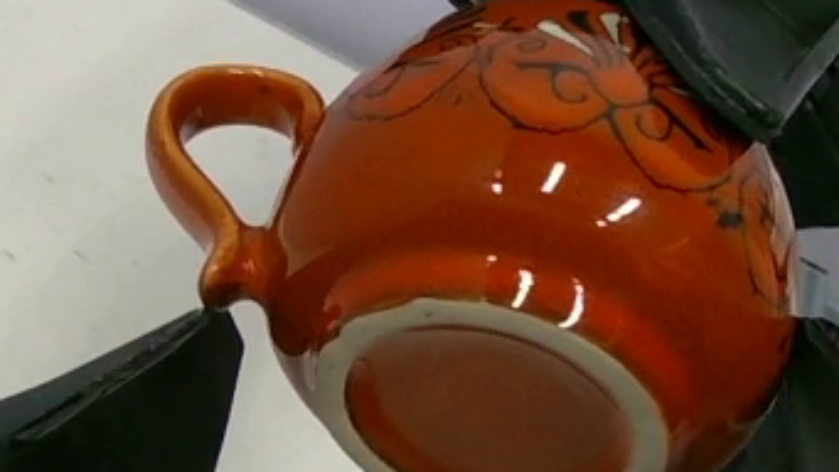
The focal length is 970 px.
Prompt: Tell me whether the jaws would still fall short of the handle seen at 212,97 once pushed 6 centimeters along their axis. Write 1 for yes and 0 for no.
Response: 0

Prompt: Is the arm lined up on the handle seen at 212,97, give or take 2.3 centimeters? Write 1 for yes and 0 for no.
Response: 0

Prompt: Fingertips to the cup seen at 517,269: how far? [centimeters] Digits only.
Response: 3.4

